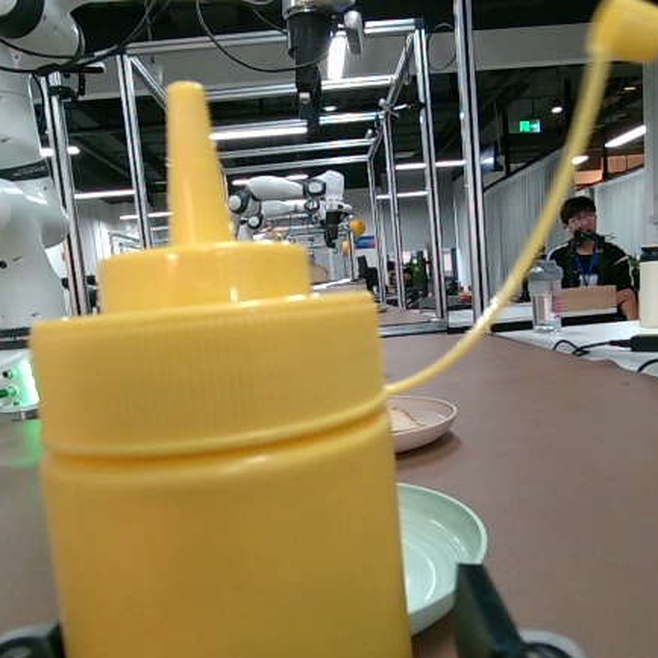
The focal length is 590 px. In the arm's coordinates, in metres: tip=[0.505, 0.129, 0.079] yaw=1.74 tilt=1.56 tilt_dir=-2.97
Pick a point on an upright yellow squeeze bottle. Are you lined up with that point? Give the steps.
Upright yellow squeeze bottle: pixel (223, 501)
Where the gripper would land if it went straight down: below the picture
Gap right in the picture: about 0.001 m
Gap up in the picture: about -0.083 m (measured parallel to the ground, though from here the point appears above the landing spot)
Picture right, in the arm's axes = (cos(yaw), sin(yaw)) = (cos(1.74), sin(1.74)) = (-0.168, 0.986)
Picture up, in the arm's axes = (-sin(yaw), cos(yaw)) = (-0.986, -0.168)
Move = gap right * picture right + gap up * picture up = 0.001 * (-0.168, 0.986) + (-0.083) * (-0.986, -0.168) = (0.082, 0.015) m
Goal = tip + move = (0.505, 0.129) + (0.082, 0.015) = (0.587, 0.144) m
Distance to move = sqrt(0.082^2 + 0.015^2) = 0.083 m
Lined up (within 0.02 m)? 0.083 >= 0.02, so no
